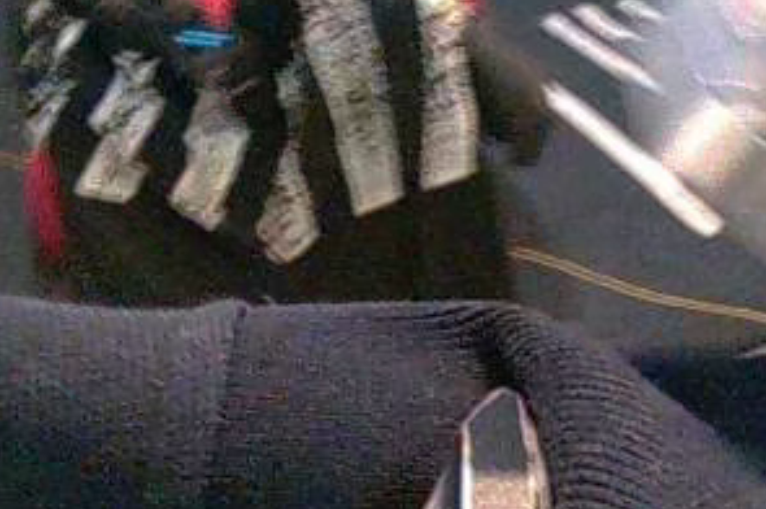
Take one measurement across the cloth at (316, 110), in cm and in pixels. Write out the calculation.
Real span ~ 33.8 cm
Edge pixels: (28, 117), (540, 106)
Span in pixels = sqrt((540 - 28)**2 + (117 - 106)**2) = 512 px
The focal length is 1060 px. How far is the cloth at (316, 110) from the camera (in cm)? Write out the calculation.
Depth = focal length * real span / span in pixels = 1060 * 33.8 / 512 = 70.0 cm
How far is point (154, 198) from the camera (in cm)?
70.5
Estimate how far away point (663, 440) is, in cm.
8.8
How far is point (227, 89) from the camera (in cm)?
69.0
